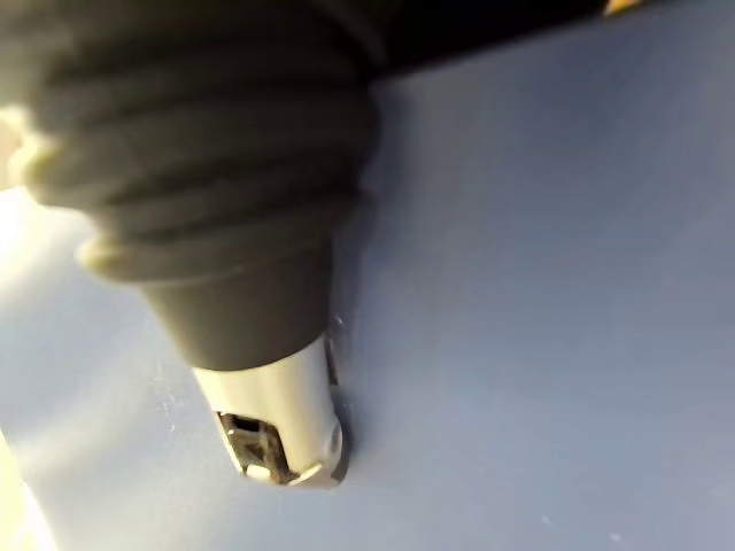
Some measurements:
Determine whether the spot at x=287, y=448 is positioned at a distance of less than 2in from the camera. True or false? false
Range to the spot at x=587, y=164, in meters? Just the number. 0.064
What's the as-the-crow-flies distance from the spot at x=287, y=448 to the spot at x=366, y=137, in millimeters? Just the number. 79
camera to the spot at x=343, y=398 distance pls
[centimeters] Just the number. 9.9
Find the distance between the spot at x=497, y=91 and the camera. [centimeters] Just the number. 6.6
